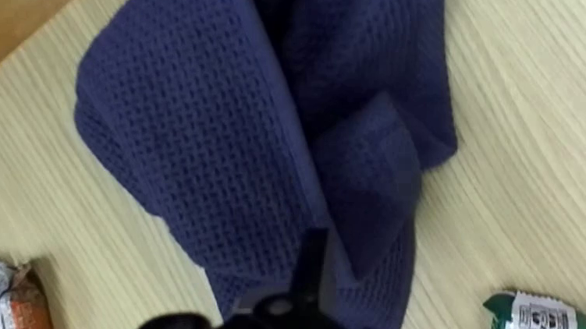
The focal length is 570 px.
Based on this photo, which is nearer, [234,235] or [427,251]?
[234,235]

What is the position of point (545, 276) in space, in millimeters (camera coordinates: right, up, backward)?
(125, -56, -268)

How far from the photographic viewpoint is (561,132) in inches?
10.32

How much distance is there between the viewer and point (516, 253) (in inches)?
10.75

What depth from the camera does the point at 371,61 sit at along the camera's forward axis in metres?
0.262

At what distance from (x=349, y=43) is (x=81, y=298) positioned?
239 millimetres

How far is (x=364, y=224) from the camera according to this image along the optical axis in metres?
0.257

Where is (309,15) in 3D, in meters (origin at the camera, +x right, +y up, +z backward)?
(0.008, 0.068, -0.266)

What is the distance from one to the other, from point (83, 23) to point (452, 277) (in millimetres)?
261

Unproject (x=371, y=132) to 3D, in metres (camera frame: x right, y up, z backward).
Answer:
(0.035, 0.014, -0.252)

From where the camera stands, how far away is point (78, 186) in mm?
372

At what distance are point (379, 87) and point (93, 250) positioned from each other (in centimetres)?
21.1

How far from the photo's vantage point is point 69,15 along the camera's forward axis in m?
0.367

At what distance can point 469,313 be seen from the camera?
0.284 meters

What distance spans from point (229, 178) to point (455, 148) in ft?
0.378

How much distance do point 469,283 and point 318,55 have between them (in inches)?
5.39

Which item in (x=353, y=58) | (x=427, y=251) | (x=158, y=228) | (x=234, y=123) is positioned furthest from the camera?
(x=158, y=228)

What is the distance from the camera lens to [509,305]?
0.271m

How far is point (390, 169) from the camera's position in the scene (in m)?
0.254

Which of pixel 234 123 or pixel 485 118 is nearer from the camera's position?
pixel 234 123

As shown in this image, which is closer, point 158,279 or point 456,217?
point 456,217

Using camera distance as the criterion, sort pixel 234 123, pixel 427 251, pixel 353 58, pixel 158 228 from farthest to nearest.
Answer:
pixel 158 228 → pixel 427 251 → pixel 353 58 → pixel 234 123

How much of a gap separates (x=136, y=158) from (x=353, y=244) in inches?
3.90
